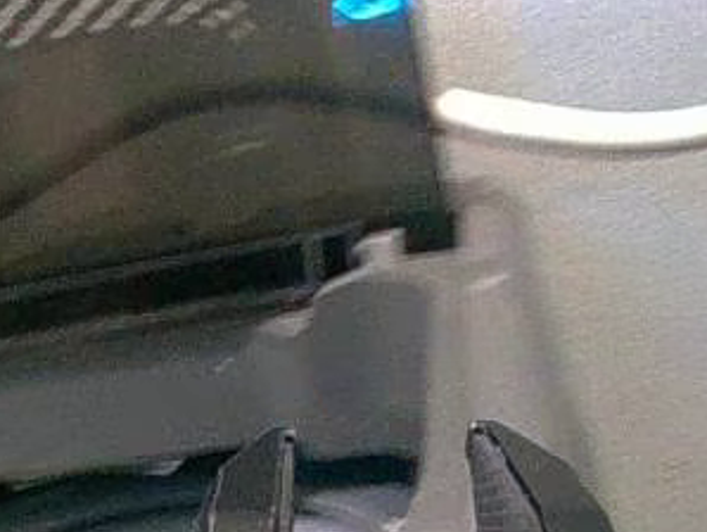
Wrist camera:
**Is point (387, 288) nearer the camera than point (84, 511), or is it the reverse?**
point (387, 288)

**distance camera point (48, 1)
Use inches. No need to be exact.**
18

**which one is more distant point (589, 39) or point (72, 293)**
point (589, 39)

